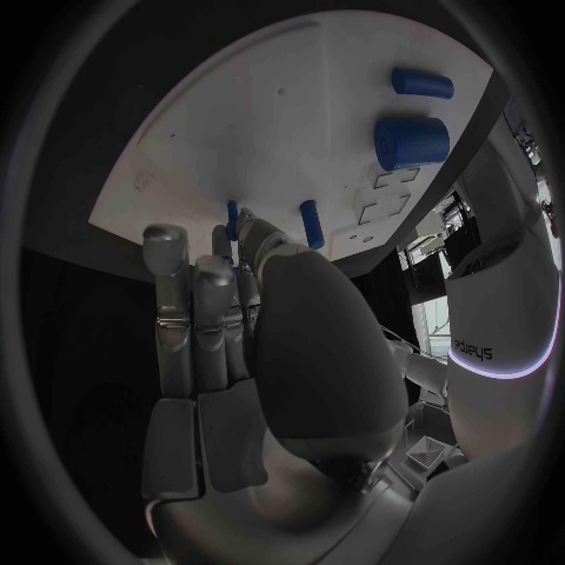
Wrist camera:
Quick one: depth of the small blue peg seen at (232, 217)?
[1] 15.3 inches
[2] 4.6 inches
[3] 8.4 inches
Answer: [2] 4.6 inches
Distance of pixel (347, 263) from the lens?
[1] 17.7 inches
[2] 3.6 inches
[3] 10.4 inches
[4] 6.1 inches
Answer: [1] 17.7 inches
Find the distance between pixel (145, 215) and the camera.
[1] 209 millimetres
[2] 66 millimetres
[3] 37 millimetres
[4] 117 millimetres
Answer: [4] 117 millimetres
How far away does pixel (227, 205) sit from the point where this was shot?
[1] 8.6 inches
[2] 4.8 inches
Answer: [2] 4.8 inches
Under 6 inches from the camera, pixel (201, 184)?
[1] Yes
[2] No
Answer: [1] Yes
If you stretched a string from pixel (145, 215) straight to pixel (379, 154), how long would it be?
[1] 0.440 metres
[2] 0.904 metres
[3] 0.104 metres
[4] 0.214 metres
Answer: [4] 0.214 metres
